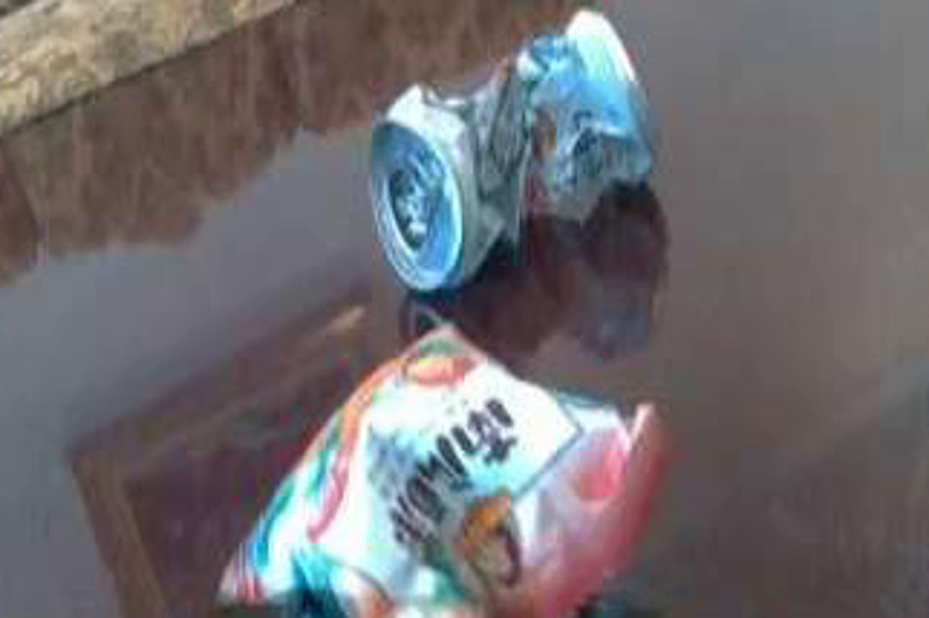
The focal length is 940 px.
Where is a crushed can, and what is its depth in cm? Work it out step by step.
Pixel: (509, 145)
Edges: (375, 219), (641, 86)
Apparent size = √((641 − 375)² + (219 − 86)²) = 297 px
Physical size ≈ 11.7 cm
Distance = focal length × physical size / apparent size = 940 × 11.7 / 297 = 37.0 cm
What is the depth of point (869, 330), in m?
0.303
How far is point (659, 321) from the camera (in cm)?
33.2
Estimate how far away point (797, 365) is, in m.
0.299
